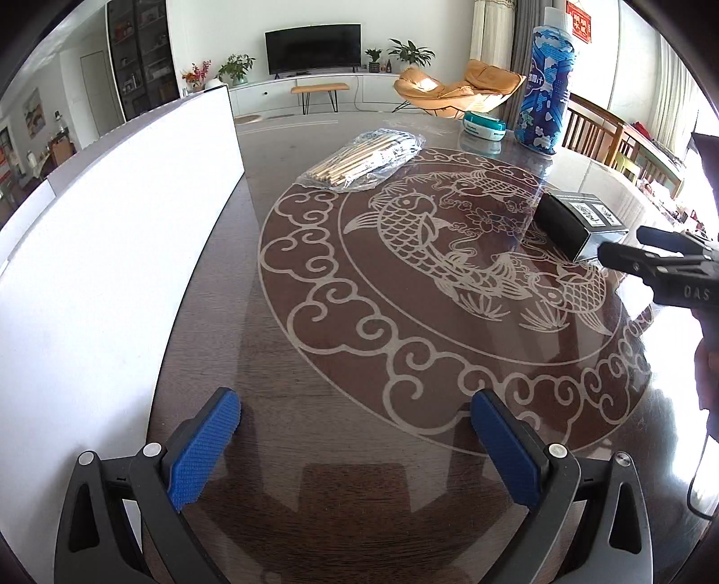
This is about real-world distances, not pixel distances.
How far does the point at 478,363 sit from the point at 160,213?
0.19m

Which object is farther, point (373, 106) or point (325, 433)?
point (373, 106)

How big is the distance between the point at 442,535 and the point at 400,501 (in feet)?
0.08

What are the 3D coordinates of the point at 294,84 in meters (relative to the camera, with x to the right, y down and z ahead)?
(-0.540, -2.119, 1.894)

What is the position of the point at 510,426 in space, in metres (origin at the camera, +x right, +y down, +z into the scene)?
(0.053, 0.039, 0.077)

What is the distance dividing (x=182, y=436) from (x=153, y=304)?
8.4 centimetres

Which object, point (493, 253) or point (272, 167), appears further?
point (272, 167)

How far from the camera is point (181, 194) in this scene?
14.3cm

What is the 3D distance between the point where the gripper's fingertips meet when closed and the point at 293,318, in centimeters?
4.5

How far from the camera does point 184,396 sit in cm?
11.5

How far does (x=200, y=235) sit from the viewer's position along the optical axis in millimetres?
174

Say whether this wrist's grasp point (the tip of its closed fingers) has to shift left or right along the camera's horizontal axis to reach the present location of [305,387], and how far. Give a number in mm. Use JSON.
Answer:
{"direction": "left", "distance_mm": 21}

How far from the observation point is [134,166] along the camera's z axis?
0.09 meters

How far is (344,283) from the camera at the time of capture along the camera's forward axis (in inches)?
6.17

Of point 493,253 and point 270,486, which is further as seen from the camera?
point 493,253

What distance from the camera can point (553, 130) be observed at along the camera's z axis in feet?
0.94

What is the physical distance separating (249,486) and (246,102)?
3.00 m

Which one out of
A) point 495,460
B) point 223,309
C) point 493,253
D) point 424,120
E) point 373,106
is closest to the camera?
point 495,460

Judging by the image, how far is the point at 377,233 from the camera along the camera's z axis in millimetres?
183

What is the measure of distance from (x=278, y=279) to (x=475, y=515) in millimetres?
159

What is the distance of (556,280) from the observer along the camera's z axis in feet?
0.52

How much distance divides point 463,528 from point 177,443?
0.11 m

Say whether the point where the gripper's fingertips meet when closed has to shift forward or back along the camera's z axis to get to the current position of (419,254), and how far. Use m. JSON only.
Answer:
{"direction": "forward", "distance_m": 0.040}

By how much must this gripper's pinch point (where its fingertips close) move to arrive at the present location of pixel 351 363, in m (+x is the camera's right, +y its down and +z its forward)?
(0.000, -0.011, -0.003)

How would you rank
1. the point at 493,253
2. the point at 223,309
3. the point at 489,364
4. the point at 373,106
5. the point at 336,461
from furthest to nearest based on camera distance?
the point at 373,106, the point at 493,253, the point at 223,309, the point at 489,364, the point at 336,461

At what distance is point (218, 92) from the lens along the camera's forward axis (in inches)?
6.46

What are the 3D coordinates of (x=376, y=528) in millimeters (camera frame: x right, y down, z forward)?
(10, 85, 83)
